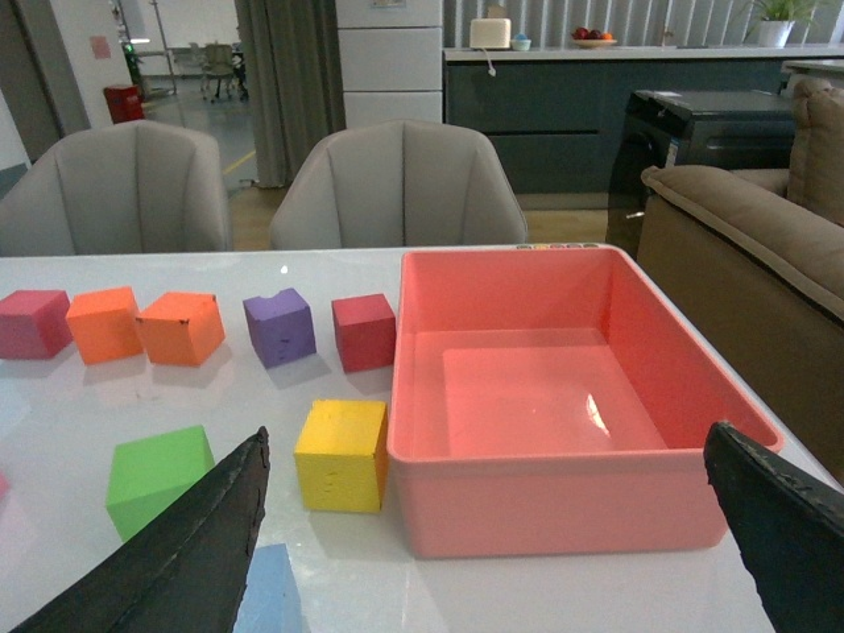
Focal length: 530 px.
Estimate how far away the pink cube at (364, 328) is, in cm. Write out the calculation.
Real span ≈ 7.8 cm
Endpoints: (361, 297), (370, 368)
Span in pixels = √((370 − 361)² + (368 − 297)²) = 72 px
Depth = focal length × real span / span in pixels = 530 × 7.8 / 72 = 57.4 cm
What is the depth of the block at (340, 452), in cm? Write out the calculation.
Real span ≈ 8.3 cm
Endpoints: (339, 511), (342, 402)
Span in pixels = √((342 − 339)² + (511 − 402)²) = 109 px
Depth = focal length × real span / span in pixels = 530 × 8.3 / 109 = 40.4 cm
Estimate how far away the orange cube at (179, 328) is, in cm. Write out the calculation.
Real span ≈ 8.8 cm
Endpoints: (139, 326), (222, 331)
Span in pixels = √((222 − 139)² + (331 − 326)²) = 83 px
Depth = focal length × real span / span in pixels = 530 × 8.8 / 83 = 56.2 cm
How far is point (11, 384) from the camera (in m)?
0.566
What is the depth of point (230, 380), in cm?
56.7
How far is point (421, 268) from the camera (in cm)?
59.7
